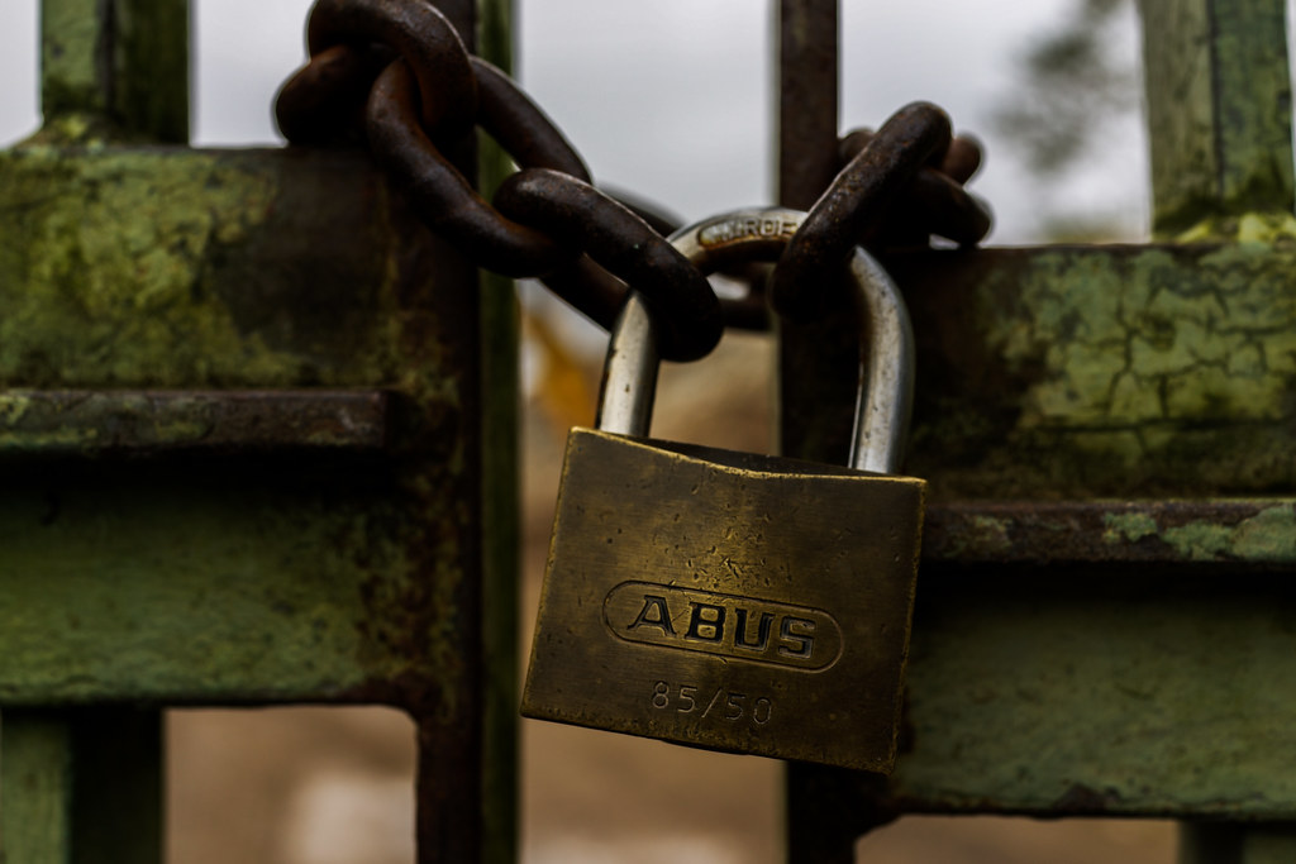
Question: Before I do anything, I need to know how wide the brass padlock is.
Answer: 50mm.

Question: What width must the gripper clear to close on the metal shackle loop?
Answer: 43mm.

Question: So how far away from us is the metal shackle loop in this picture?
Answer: 165mm.

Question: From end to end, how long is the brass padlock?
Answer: 74mm.

